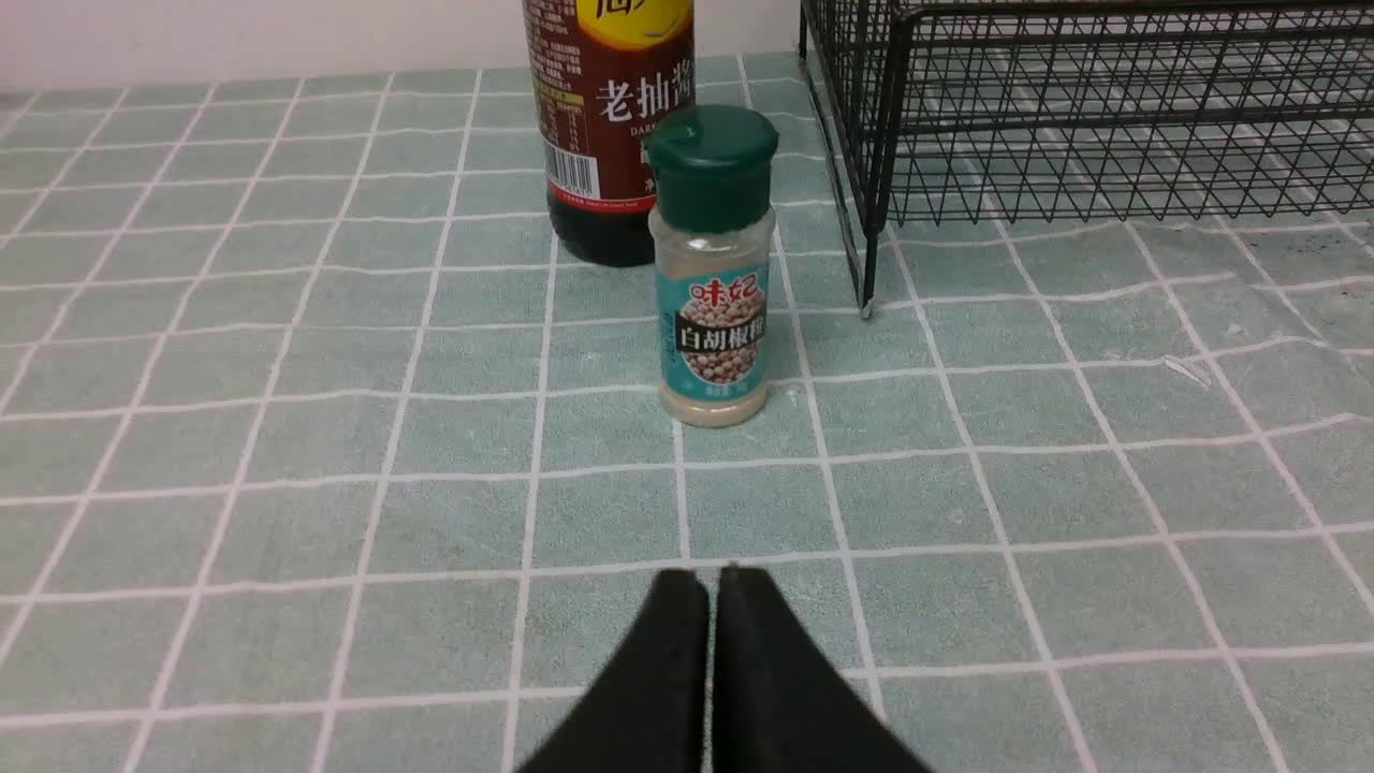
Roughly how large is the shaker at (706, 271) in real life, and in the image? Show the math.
True span ≈ 10.3 cm
Edge pixels: (701, 425), (712, 104)
Apparent span = √((712 - 701)² + (425 - 104)²) = 321 px
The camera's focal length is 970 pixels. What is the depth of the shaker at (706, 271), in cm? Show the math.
Depth = focal length × true span / apparent span = 970 × 10.3 / 321 = 31.1 cm
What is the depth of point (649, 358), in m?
0.353
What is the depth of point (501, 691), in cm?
25.2
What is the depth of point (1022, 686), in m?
0.253
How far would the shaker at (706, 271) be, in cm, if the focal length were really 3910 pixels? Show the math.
Depth = focal length × true span / apparent span = 3910 × 10.3 / 321 = 125.5 cm
